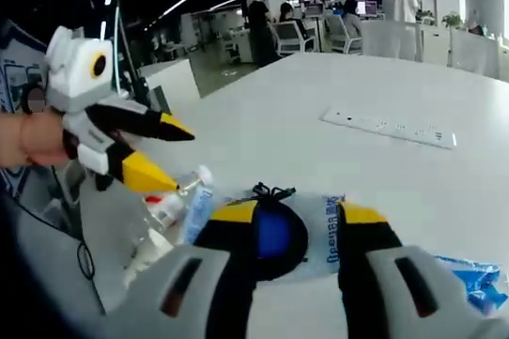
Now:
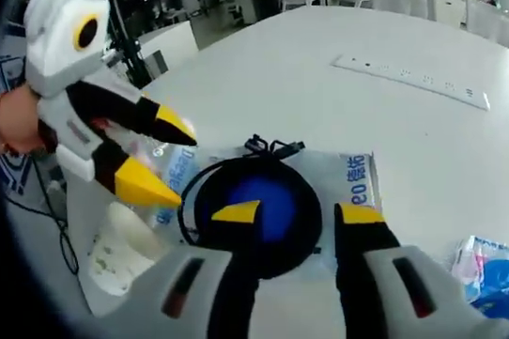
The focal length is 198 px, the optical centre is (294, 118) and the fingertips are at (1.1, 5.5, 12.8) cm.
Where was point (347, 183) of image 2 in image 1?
[326, 216]
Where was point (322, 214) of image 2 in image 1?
[308, 237]
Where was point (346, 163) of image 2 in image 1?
[325, 202]
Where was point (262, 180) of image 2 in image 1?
[267, 215]
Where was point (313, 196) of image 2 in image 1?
[302, 225]
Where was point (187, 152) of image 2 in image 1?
[206, 193]
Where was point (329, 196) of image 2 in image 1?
[313, 225]
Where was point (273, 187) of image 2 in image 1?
[273, 218]
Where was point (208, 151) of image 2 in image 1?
[224, 193]
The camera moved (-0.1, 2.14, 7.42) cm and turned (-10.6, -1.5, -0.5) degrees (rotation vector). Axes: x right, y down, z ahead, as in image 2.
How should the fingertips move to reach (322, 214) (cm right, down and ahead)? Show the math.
In image 1: (308, 237)
Lens distortion: too large to triangulate
Estimated depth ≈ 14.1 cm
Right of the camera ≈ 2.1 cm
Down from the camera ≈ 7.6 cm
Offset = (right, down, depth) - fingertips = (2.1, 7.6, 14.1) - (1.1, 5.5, 12.8) = (1.0, 2.1, 1.3) cm
If I closed now, would that point be between the fingertips? no
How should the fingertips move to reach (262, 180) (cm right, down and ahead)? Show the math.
In image 1: (267, 215)
Lens distortion: too large to triangulate
Estimated depth ≈ 16.4 cm
Right of the camera ≈ -2.8 cm
Down from the camera ≈ 5.4 cm
Offset = (right, down, depth) - fingertips = (-2.8, 5.4, 16.4) - (1.1, 5.5, 12.8) = (-3.9, -0.1, 3.6) cm
If I closed now, would that point be between the fingertips? no
